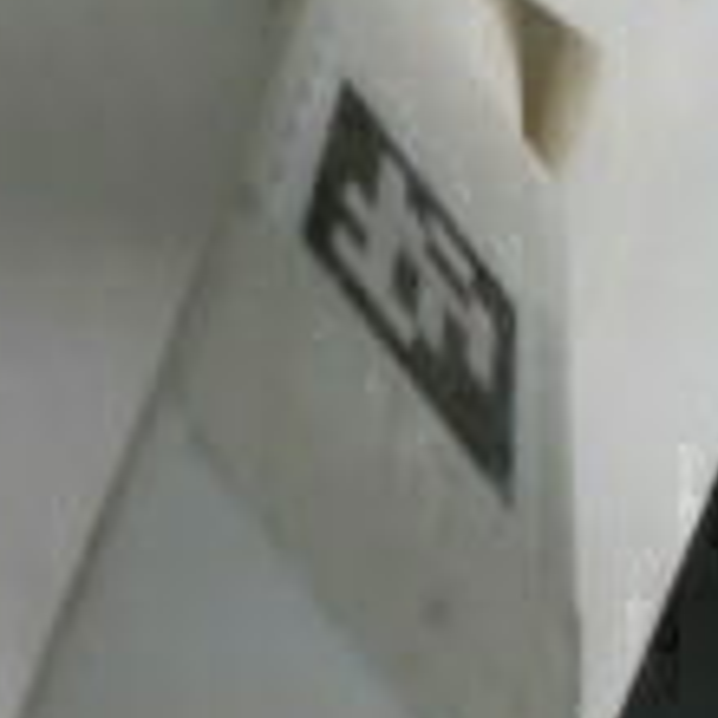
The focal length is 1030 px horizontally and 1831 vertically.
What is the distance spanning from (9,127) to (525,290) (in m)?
0.091

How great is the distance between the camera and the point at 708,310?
12.2 centimetres

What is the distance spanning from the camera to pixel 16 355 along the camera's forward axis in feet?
0.540

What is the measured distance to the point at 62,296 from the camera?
0.161 metres

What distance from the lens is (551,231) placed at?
0.106 metres

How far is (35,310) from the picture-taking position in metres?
0.162

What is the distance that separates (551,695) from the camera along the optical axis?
6.8 centimetres

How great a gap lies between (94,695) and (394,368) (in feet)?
0.082

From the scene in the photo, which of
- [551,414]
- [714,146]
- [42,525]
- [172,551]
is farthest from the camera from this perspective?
[42,525]

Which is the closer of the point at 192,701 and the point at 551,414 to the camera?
the point at 192,701

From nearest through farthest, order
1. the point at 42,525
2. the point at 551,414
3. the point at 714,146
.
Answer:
1. the point at 551,414
2. the point at 714,146
3. the point at 42,525

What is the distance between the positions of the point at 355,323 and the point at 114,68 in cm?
8.8

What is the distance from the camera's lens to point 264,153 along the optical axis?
0.075 meters

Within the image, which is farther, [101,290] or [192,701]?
[101,290]

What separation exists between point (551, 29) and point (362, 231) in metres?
0.050

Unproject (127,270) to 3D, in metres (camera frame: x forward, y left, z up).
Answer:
(0.158, 0.036, 0.008)

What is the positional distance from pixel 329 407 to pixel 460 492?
0.037 ft

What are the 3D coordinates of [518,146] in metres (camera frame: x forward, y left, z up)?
(0.112, -0.017, 0.013)

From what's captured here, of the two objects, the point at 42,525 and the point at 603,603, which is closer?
the point at 603,603

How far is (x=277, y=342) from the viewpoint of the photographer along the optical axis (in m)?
0.064

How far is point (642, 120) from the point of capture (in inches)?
4.60

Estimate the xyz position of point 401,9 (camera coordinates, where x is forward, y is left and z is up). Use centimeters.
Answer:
(10.6, -0.4, 2.0)
